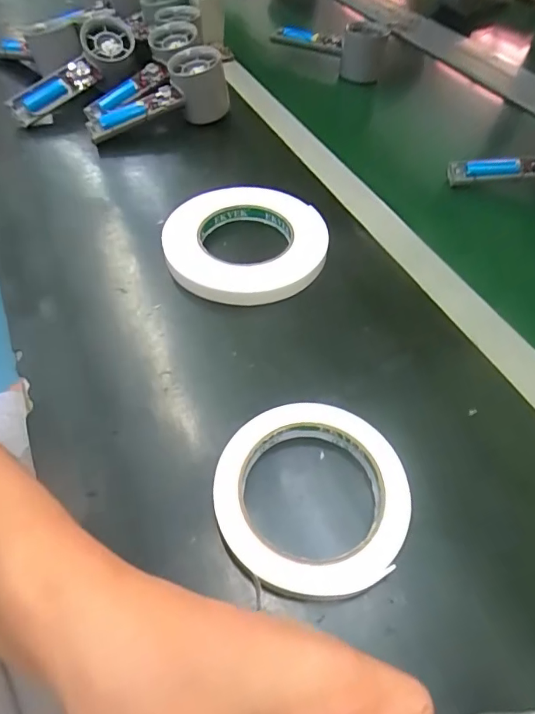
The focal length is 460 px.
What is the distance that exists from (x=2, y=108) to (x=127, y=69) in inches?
5.56

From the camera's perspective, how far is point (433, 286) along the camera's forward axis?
0.355 meters

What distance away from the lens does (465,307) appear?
0.345 meters

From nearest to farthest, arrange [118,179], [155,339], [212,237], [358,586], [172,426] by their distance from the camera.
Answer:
[358,586] < [172,426] < [155,339] < [212,237] < [118,179]

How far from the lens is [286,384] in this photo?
12.40 inches

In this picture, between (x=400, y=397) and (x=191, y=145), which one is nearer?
(x=400, y=397)

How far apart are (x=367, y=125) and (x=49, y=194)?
0.430 m

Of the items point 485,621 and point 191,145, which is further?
point 191,145

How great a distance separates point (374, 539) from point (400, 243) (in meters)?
0.237

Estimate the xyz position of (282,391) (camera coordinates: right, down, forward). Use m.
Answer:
(0.010, 0.023, 0.310)

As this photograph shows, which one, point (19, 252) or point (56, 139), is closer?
point (19, 252)

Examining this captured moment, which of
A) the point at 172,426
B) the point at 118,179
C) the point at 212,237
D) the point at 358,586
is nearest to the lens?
the point at 358,586

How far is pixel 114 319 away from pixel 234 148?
0.264m

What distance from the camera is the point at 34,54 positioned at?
1.866 feet

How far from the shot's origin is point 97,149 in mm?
484

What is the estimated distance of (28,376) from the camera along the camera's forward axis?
1.031 ft

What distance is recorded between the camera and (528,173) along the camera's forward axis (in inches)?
17.87

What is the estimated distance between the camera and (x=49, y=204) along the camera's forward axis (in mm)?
463

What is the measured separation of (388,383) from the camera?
0.317m

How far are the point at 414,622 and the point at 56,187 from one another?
1.585ft

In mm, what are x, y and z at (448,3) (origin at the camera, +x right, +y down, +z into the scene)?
(318, -619, 809)

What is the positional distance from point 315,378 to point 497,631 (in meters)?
0.173

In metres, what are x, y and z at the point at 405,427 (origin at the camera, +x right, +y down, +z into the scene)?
(0.089, 0.046, 0.298)
